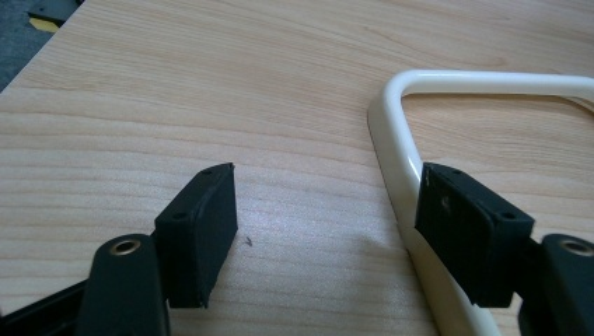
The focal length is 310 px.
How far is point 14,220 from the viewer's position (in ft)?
0.312

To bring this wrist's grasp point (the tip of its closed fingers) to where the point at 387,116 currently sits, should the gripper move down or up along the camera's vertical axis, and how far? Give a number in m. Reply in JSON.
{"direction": "up", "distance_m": 0.030}

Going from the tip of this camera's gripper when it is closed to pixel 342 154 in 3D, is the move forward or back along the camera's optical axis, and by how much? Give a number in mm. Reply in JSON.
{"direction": "forward", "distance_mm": 20}

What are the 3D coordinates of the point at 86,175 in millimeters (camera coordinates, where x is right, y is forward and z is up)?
(-75, 107, -3)

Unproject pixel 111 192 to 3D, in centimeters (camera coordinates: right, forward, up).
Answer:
(-6.5, 10.6, -0.8)

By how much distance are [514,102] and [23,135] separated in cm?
24.0

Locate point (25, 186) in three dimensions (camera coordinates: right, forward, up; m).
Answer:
(-0.091, 0.101, -0.006)

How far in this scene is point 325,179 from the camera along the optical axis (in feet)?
0.410

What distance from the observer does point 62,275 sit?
89mm

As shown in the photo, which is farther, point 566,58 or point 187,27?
point 566,58

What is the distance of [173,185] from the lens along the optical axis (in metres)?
0.111

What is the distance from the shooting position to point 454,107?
0.542 feet

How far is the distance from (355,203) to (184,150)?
0.233 ft

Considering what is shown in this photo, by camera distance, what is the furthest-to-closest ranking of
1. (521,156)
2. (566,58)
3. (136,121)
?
(566,58) → (521,156) → (136,121)

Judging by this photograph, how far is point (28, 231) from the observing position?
94 millimetres

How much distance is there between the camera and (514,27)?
232 millimetres

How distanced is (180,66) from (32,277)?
101 mm

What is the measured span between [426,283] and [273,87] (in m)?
0.106

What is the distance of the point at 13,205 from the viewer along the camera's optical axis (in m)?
0.098

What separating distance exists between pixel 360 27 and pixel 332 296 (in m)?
0.162

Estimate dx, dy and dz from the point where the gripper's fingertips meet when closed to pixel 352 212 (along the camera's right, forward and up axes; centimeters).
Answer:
(1.2, 0.5, -1.0)

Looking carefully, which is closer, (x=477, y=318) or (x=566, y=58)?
(x=477, y=318)

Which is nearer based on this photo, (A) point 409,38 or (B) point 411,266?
(B) point 411,266

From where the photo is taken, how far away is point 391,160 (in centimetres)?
12.6

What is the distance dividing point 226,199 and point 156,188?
0.131 feet

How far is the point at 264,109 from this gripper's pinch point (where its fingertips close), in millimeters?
49

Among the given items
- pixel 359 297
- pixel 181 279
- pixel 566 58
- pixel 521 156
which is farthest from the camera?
pixel 566 58
